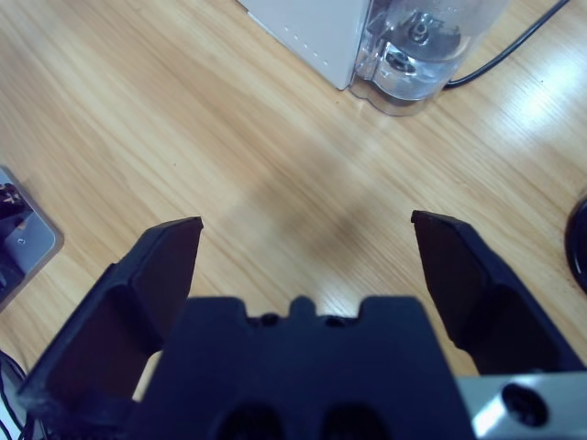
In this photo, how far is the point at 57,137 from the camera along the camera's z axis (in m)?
0.252

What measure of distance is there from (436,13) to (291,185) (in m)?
0.150

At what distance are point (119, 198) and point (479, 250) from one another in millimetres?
272

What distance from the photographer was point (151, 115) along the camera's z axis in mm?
254

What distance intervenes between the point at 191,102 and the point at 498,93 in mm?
290

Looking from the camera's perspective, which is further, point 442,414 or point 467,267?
point 467,267

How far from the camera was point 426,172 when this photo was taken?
24.4cm

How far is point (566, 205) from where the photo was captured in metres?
0.239

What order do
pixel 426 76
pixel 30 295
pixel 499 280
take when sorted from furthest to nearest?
1. pixel 30 295
2. pixel 426 76
3. pixel 499 280

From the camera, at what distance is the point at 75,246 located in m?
0.238

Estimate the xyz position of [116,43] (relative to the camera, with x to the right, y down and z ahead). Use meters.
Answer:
(-0.183, -0.188, 0.265)

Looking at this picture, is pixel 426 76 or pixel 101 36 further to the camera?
pixel 101 36

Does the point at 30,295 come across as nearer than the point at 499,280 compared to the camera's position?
No

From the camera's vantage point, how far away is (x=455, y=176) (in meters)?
0.244

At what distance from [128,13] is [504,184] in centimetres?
40.1

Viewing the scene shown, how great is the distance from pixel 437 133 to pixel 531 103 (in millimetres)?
98

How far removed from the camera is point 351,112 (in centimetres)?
25.3

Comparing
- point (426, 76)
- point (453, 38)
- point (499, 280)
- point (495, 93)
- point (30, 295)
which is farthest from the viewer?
point (495, 93)

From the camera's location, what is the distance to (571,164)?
24.4 centimetres

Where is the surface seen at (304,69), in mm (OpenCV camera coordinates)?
(3, -156, 259)

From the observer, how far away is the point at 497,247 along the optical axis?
0.235m

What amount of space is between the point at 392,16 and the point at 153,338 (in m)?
0.216

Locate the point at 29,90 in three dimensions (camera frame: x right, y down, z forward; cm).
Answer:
(-27.0, -14.2, 25.9)
